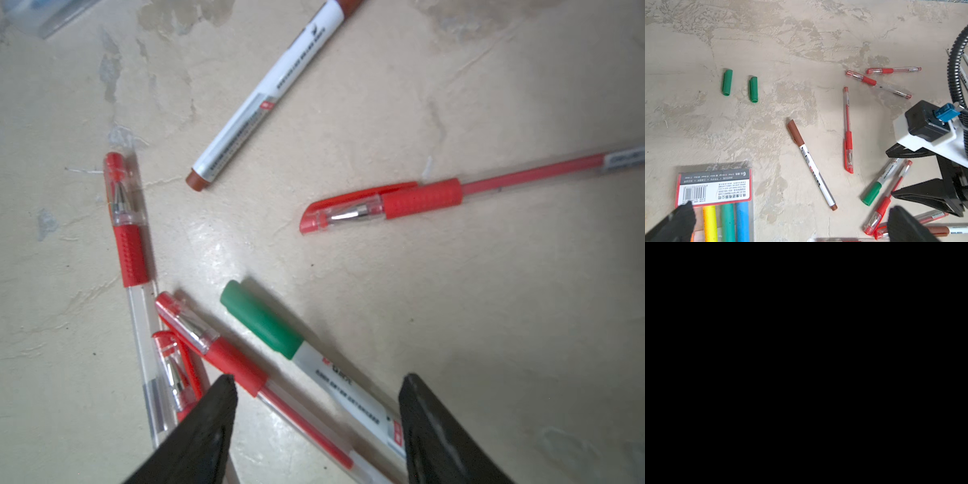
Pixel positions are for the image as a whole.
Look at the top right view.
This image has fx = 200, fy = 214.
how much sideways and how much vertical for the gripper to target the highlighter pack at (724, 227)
Shift it 8.2 centimetres to the left and 15.2 centimetres down.
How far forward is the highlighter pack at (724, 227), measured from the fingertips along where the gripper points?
9.5 centimetres ahead.
